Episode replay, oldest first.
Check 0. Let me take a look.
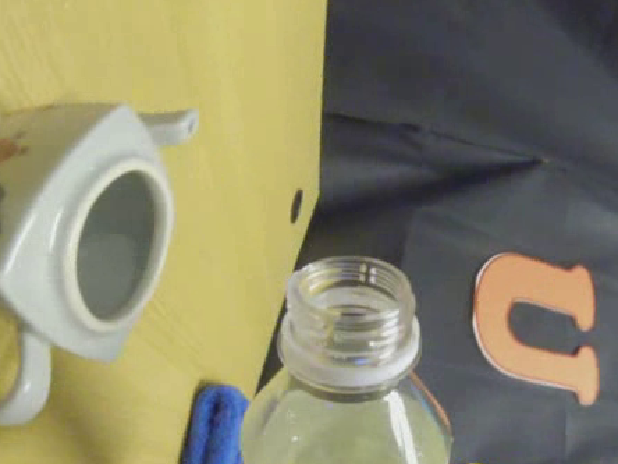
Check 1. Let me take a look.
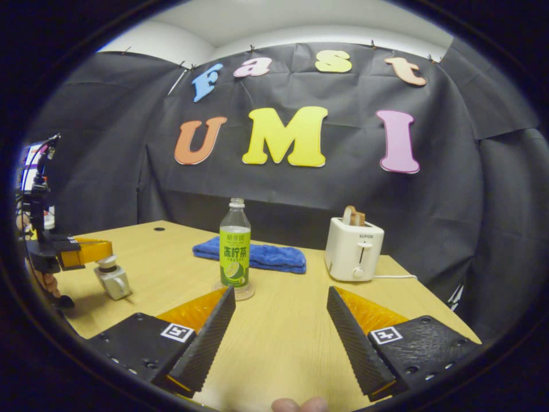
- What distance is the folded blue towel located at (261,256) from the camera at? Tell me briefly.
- Around 52.0 cm.
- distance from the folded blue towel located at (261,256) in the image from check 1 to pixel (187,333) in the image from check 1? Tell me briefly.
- approx 46.8 cm
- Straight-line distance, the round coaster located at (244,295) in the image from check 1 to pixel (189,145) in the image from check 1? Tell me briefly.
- I get 98.3 cm.
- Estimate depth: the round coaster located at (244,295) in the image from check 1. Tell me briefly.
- That's 33.7 cm.
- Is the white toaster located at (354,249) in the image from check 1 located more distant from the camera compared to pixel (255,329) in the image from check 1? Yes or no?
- Yes
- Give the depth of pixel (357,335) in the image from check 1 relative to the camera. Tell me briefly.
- 6.6 cm.
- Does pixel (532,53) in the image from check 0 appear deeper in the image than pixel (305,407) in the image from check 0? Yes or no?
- Yes
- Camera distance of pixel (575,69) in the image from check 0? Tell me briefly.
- Looks like 85.4 cm.
